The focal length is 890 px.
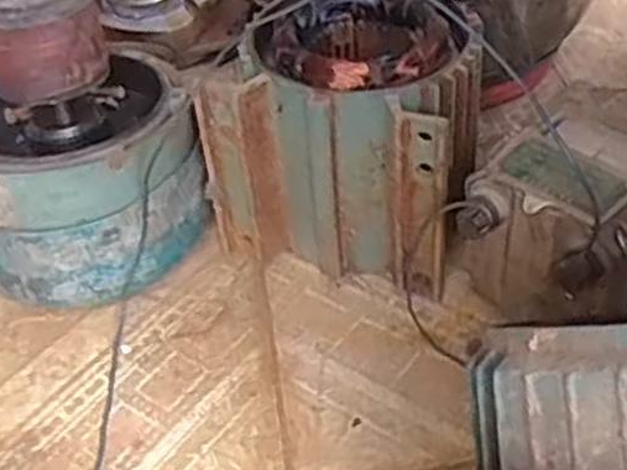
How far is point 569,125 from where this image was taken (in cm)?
55.9

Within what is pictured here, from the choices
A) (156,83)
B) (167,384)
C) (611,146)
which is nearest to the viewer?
(611,146)

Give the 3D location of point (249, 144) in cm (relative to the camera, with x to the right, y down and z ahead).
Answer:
(-4.3, -6.1, 59.9)

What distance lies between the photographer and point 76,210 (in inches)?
23.10

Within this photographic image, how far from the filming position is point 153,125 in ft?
1.986

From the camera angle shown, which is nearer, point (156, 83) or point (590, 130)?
point (590, 130)

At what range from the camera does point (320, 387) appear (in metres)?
0.586

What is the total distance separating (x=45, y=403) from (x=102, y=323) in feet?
0.237

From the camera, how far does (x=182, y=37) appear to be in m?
0.846

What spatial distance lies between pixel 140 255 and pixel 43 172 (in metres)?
0.091

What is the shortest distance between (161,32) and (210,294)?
30.4cm

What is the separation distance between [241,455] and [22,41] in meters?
0.291

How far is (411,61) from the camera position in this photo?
566mm

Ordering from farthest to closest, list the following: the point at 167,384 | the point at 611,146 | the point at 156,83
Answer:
the point at 156,83 > the point at 167,384 > the point at 611,146

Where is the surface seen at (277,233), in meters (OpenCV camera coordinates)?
(-0.026, -0.001, 0.662)

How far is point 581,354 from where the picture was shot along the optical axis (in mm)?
289

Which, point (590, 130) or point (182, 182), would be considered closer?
point (590, 130)

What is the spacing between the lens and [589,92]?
1.864 feet

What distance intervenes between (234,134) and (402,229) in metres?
0.129

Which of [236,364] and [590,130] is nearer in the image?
[590,130]

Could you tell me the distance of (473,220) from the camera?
52.1 cm

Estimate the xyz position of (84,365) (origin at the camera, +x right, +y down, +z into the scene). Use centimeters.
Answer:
(-15.5, 8.9, 61.9)

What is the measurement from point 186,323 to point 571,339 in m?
0.387
